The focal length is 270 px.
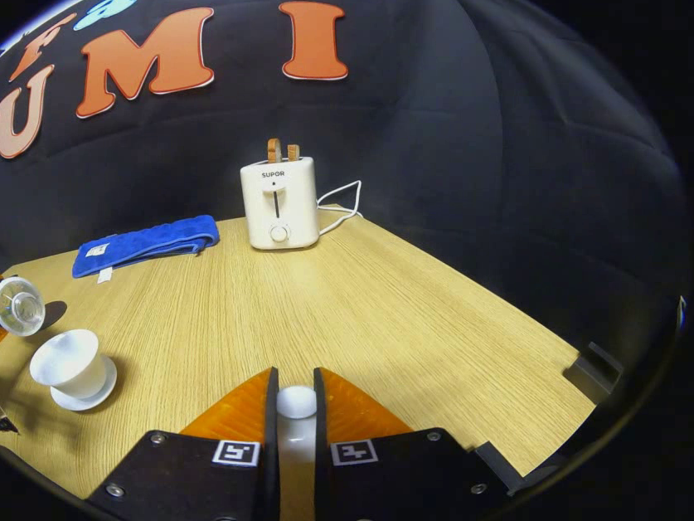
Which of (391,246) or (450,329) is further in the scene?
(391,246)

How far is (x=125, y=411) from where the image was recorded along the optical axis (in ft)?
0.408

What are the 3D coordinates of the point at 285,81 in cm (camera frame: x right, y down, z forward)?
(-12.3, -50.2, 50.4)

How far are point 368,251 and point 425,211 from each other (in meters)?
0.395

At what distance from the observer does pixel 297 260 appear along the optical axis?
427 mm

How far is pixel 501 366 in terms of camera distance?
0.637 feet

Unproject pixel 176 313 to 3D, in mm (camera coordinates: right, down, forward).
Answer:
(-210, 78, 276)

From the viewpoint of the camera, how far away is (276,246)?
1.483ft

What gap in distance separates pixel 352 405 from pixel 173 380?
173mm

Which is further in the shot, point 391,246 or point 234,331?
point 391,246

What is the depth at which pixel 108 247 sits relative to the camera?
1.375ft

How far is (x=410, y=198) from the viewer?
0.758 m

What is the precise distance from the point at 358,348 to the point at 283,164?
33.5cm

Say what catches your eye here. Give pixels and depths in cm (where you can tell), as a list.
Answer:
- tipped bottle (17, 305)
- folded blue towel (145, 245): 43.1 cm
- white teacup lid (297, 401): 11.2 cm
- wooden table (390, 315): 28.1 cm
- cream toaster (279, 203): 42.1 cm

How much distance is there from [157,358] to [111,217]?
1.870ft

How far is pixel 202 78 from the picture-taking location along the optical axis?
1.335 ft

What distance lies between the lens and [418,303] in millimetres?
300

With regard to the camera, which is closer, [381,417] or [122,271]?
[381,417]
